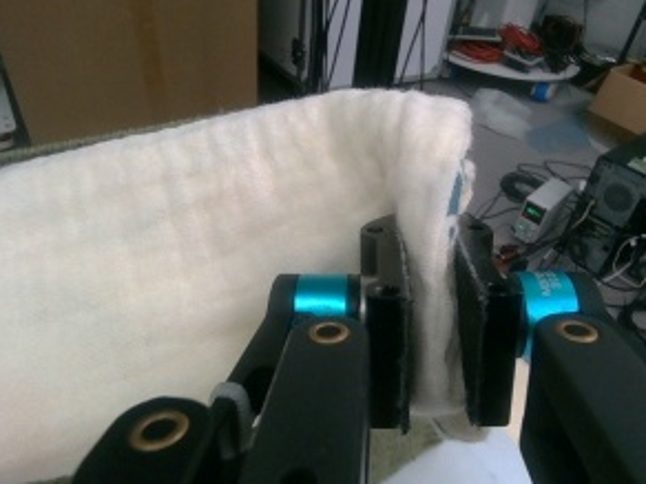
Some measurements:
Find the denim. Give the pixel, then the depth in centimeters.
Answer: This photo doesn't show any denim.
